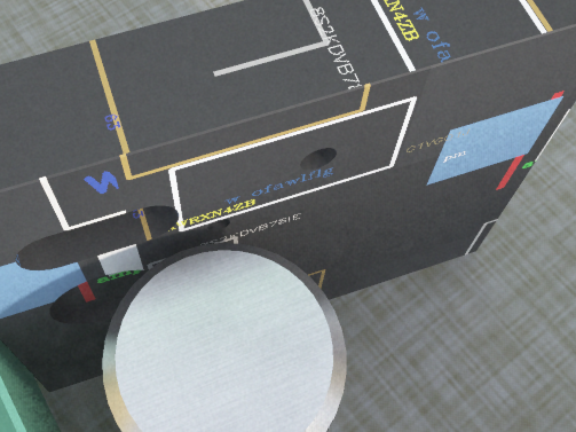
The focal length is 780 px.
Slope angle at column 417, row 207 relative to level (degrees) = 90
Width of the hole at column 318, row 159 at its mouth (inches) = 0.4
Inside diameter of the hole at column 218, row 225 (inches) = 0.3
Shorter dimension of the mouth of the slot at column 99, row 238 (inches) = 0.8
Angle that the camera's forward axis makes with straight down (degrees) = 26
